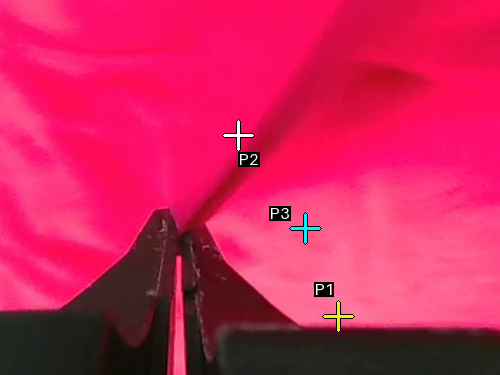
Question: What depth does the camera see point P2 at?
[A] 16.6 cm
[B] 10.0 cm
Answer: A

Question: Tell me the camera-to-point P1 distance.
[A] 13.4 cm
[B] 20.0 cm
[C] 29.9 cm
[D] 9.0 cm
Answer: B

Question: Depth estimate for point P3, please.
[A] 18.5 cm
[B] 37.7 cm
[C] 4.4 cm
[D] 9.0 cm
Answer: A

